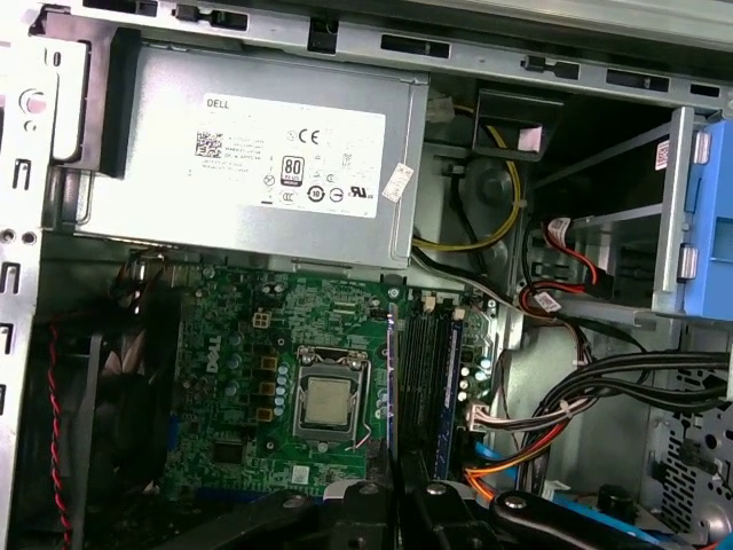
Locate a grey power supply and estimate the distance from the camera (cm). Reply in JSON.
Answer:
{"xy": [241, 149], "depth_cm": 18.1}

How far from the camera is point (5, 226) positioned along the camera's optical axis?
0.162 metres

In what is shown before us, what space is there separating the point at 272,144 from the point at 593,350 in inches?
9.39

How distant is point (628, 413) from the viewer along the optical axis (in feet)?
1.198

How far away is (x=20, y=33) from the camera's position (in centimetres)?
16.3

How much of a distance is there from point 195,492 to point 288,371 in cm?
10.8

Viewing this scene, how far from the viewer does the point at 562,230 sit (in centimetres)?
27.4

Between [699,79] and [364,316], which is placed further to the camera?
[364,316]

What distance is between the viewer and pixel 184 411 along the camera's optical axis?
32.0 centimetres

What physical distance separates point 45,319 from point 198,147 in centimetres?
9.0

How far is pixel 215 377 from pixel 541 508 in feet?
0.863

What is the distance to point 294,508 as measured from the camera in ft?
0.348

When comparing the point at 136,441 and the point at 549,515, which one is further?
the point at 136,441

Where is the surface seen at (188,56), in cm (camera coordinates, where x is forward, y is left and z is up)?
(17.8, 7.1, 8.9)

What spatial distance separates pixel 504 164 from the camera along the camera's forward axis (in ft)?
1.126

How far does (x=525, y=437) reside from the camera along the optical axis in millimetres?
297

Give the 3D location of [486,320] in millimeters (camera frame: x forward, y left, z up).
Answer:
(333, -88, -29)
